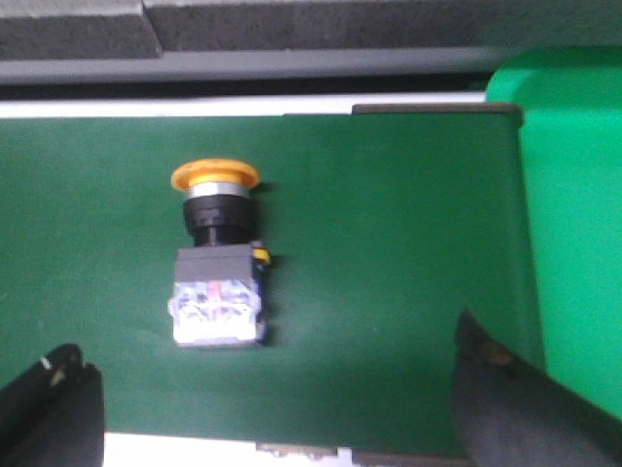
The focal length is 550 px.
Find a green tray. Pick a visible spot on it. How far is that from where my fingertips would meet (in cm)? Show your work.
Where the fingertips would meet: pixel (275, 380), depth ≈ 11.7 cm
Green tray: pixel (47, 231), depth ≈ 26.0 cm
Forward = object depth - fingertip depth = 26.0 - 11.7 = 14.3 cm
Right of the fingertips ≈ -10.4 cm
Down from the fingertips ≈ -3.1 cm
Total distance = √(forward² + right² + down²) = √(14.3² + (-10.4)² + (-3.1)²) = 18.0 cm
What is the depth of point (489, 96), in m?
0.306
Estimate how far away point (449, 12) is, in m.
0.262
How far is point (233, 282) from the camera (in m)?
0.217
